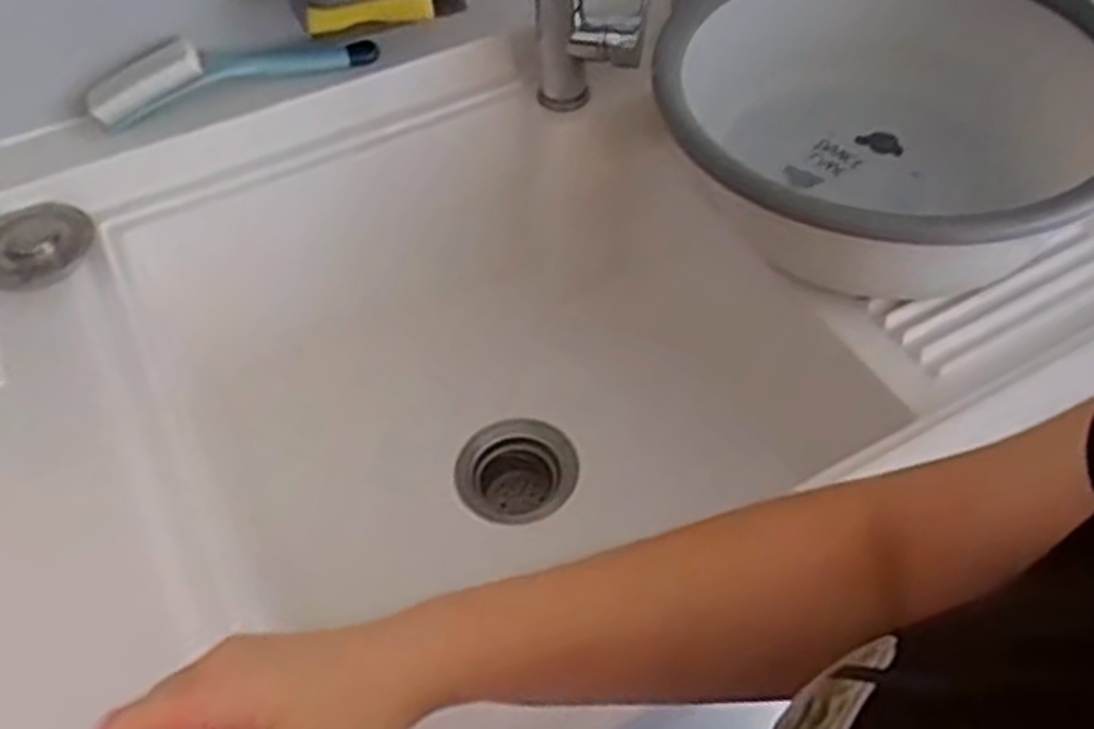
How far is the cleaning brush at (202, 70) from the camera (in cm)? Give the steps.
Opposite edges: (87, 114), (373, 40)
Real size parallel to the image plane ≈ 24.4 cm
Size in pixels = √((373 - 87)² + (114 - 40)²) = 295 px
Focal length ≈ 1040 px
Distance from the camera = focal length · real size / size in pixels = 1040 · 24.4 / 295 = 86.0 cm
